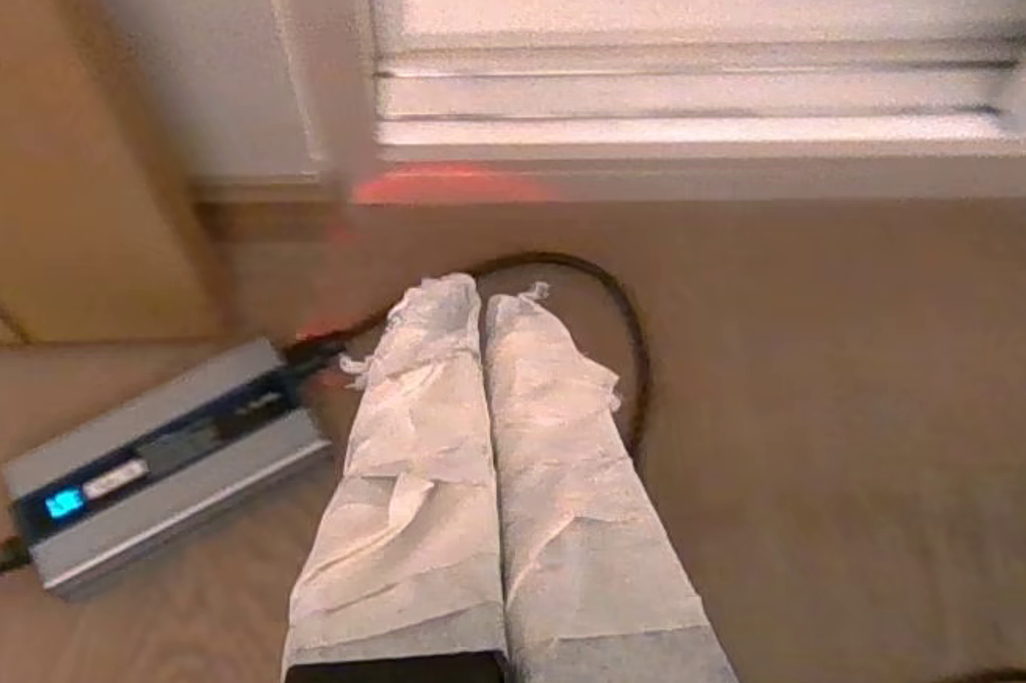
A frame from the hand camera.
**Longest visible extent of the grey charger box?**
about 21.2 cm

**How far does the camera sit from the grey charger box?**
about 71.1 cm

